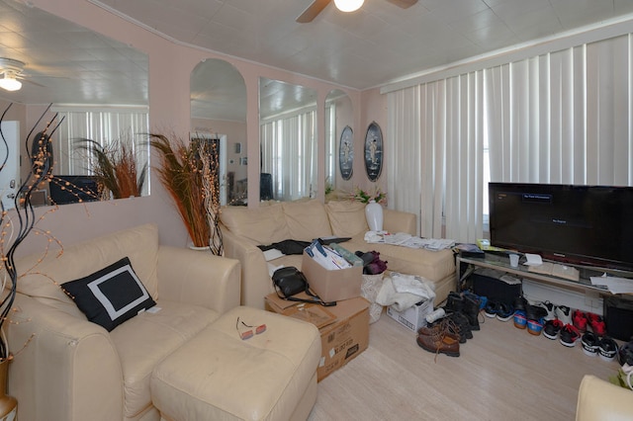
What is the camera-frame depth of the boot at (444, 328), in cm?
223.8
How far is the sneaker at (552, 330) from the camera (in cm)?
231.8
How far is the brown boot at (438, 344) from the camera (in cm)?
209.7
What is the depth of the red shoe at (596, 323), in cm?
230.9
